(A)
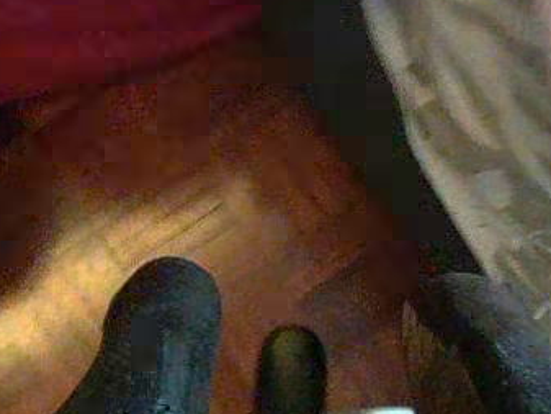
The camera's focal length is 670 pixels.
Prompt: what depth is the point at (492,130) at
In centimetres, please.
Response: 40.6cm.

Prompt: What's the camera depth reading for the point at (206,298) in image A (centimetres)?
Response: 9.3cm.

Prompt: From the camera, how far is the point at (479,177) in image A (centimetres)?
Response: 45.1cm.

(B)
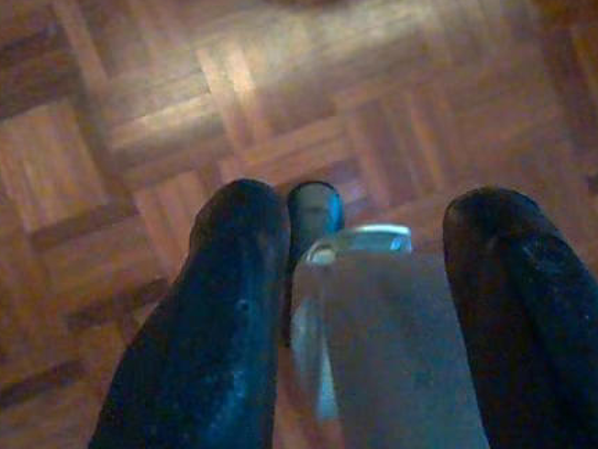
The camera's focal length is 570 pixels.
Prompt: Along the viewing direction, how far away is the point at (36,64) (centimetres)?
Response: 63.1cm.

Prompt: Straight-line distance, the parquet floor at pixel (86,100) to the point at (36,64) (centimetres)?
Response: 7.0cm.

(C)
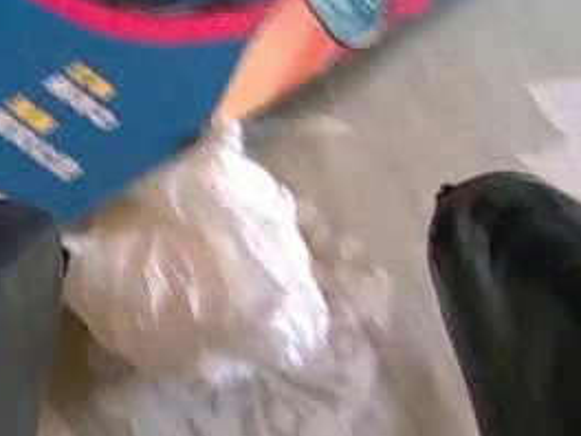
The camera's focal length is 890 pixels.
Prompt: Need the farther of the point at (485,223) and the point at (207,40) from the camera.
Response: The point at (207,40).

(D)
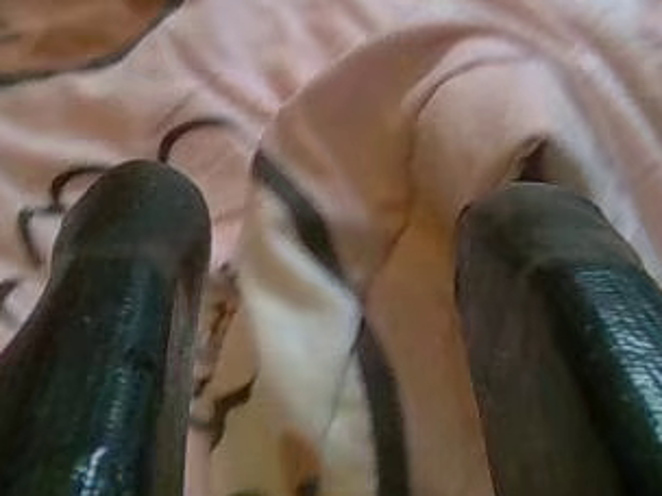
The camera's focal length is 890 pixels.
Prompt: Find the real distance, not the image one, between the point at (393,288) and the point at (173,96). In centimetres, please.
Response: 14.0cm.

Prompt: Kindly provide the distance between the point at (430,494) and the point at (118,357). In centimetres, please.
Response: 18.9cm.

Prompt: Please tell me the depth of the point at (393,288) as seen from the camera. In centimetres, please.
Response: 26.3cm.

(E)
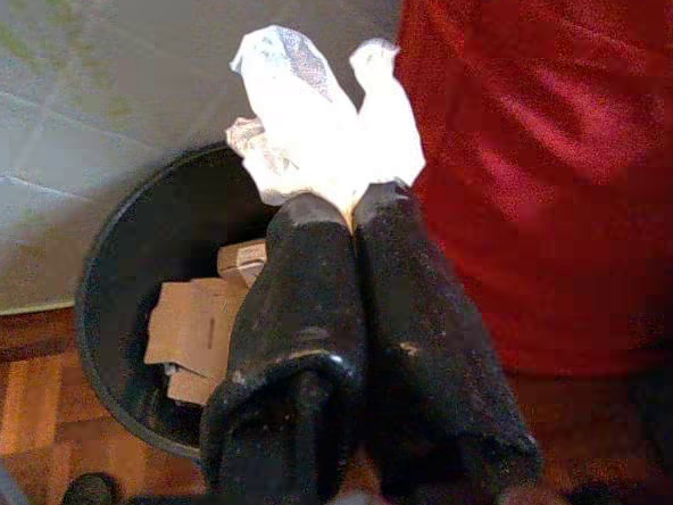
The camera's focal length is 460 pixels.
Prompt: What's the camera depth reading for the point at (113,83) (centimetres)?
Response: 35.1cm.

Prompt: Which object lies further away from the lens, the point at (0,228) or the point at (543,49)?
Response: The point at (0,228).

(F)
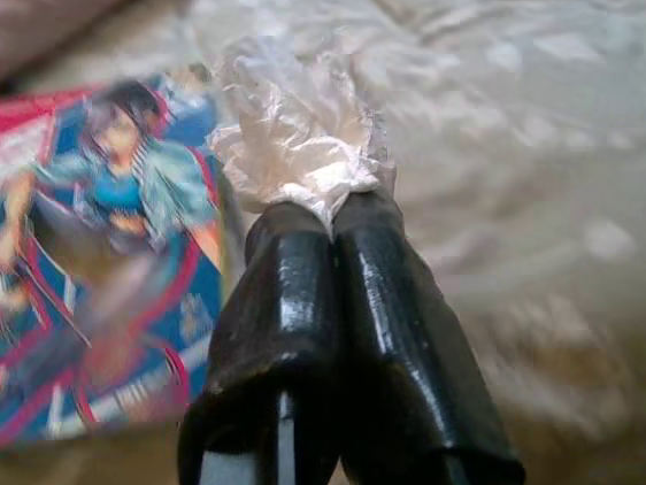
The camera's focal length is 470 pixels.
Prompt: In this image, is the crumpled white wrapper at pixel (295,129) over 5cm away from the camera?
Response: Yep.

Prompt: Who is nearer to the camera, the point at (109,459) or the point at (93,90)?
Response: The point at (109,459).

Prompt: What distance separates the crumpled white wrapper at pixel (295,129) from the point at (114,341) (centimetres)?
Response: 13.7cm.

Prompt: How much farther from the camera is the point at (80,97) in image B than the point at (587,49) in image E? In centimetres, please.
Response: 42.9cm.

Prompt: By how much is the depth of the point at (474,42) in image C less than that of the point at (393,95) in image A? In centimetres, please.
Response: 30.2cm.

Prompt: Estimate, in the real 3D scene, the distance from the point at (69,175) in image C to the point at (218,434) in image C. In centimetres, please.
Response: 5.8cm.

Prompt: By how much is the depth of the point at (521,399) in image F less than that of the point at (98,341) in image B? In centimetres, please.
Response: 45.2cm.

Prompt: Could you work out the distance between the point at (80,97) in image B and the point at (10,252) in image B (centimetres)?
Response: 19.5cm.

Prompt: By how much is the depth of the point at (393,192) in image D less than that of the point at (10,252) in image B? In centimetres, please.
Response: 38.4cm.

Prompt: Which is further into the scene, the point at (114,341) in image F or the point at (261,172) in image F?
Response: The point at (114,341) in image F.

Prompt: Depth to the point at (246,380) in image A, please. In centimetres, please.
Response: 65.5cm.

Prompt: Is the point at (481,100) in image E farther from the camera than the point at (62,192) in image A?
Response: Nope.

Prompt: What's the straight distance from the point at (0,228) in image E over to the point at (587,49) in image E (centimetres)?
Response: 55.2cm.

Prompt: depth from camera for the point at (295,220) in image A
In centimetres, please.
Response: 68.2cm.

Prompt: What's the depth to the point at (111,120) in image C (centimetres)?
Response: 14.2cm.

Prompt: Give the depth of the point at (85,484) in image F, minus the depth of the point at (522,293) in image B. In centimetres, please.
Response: 11.9cm.

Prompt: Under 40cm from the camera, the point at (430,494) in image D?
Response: Yep.

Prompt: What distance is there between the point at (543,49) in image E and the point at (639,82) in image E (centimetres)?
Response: 5.1cm.

